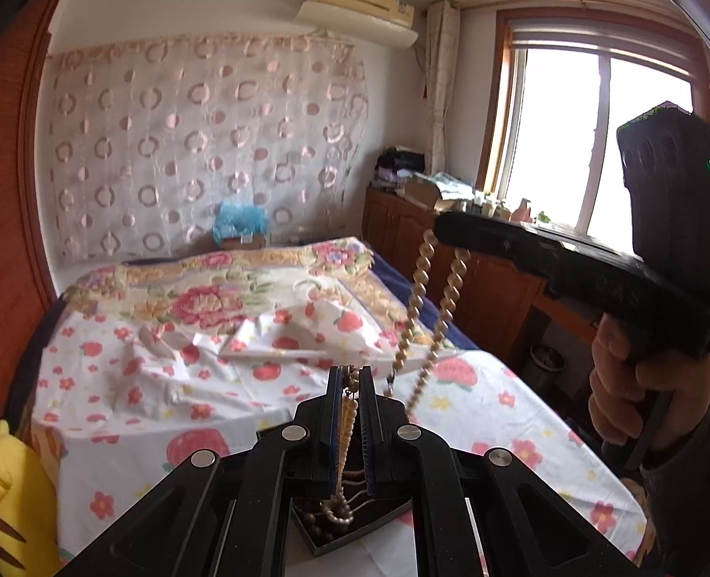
Guess how far the bed at (126, 387) is from the lens. Give it in m. A rough figure will do. Format: JSON
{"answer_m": 0.5}

Need depth of point (566, 191) from the camera. Give it in m. A rough figure will do. Format: JSON
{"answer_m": 1.4}

point (487, 126) further than 3 metres from cam
Format: JSON
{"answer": false}

Straight-line distance, point (149, 426) to point (487, 126)? Give it in m. A rough figure will do. Format: JSON
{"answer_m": 2.2}

Does point (181, 169) sit beyond the 0.8 metres mark from the camera? Format: JSON
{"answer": true}

